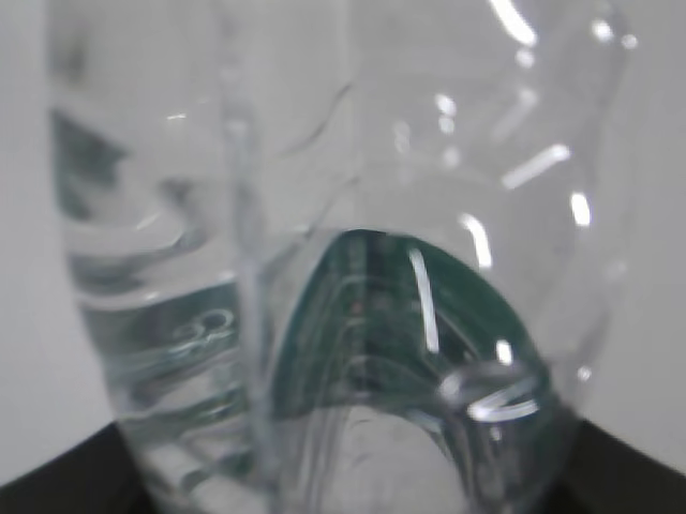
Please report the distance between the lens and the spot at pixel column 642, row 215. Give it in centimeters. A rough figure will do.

roughly 28 centimeters

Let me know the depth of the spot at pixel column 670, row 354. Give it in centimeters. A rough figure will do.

roughly 28 centimeters

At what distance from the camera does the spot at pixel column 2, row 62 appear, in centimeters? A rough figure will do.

roughly 28 centimeters

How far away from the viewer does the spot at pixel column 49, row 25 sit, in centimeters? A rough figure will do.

roughly 31 centimeters

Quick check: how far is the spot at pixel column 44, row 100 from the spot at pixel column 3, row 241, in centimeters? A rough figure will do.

roughly 9 centimeters

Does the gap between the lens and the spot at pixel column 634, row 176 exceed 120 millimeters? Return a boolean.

true

